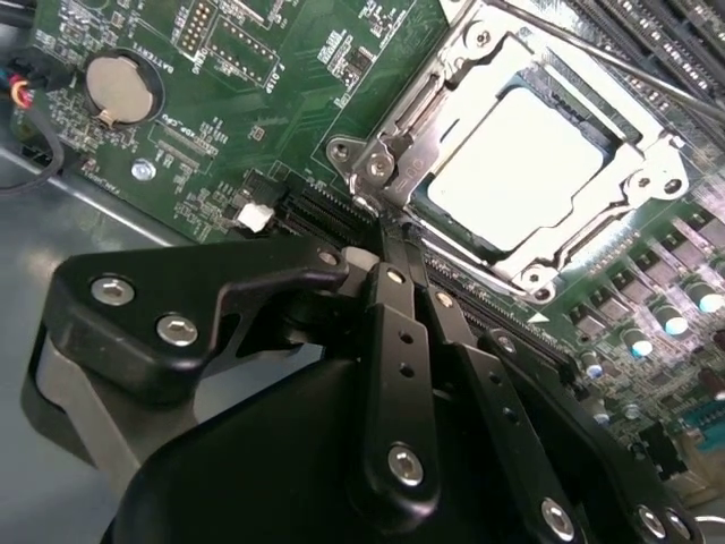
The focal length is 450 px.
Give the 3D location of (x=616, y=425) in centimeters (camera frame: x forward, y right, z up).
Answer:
(21.2, 12.2, -7.4)

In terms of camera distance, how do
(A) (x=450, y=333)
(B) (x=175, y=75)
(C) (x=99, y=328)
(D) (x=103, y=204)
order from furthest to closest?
(D) (x=103, y=204), (B) (x=175, y=75), (A) (x=450, y=333), (C) (x=99, y=328)

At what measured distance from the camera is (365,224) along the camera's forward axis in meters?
0.162

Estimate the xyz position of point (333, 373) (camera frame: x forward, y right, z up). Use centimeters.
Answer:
(8.4, -0.5, -1.9)

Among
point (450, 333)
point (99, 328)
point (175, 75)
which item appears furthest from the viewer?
point (175, 75)

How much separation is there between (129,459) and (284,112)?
0.364 ft

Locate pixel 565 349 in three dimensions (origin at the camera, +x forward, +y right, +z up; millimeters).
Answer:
(187, 86, -33)

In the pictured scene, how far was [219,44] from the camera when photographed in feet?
0.433

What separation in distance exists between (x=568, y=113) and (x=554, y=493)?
0.108 metres

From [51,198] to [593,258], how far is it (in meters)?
0.188

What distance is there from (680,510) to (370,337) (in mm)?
65

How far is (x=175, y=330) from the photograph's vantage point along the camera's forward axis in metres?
0.070

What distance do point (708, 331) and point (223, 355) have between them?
18.7cm

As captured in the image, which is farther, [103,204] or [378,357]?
[103,204]

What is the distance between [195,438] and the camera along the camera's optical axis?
6.1 cm

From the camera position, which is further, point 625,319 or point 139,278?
point 625,319

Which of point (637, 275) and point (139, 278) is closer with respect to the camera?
point (139, 278)

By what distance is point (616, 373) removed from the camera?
0.633ft

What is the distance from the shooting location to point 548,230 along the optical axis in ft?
0.496

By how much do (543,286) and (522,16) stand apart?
0.305ft

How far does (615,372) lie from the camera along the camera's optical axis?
0.193 m

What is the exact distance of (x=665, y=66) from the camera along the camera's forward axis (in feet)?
0.412

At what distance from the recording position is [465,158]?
13.8 cm
